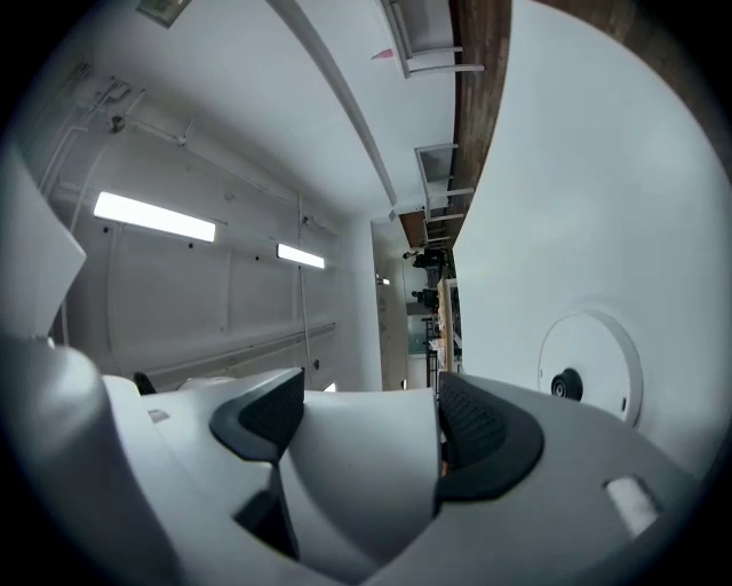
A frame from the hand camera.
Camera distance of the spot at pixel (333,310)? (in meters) That's 4.480 meters.
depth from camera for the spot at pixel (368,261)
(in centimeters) Roughly 424.9 centimeters.
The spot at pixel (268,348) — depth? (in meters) Its depth is about 2.486 meters.
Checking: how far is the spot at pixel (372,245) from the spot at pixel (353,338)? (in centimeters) My estimate is 239.7 centimeters.
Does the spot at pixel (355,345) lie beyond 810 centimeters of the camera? no
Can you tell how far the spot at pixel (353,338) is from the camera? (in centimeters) I'd estimate 436.5 centimeters.
